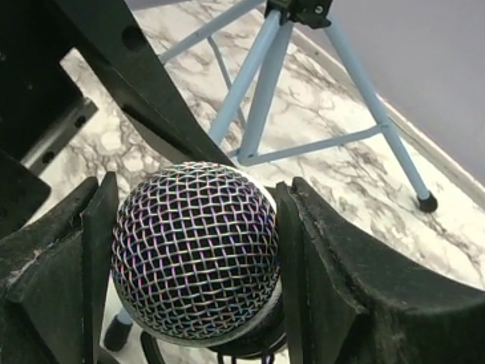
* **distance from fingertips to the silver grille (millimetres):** 35
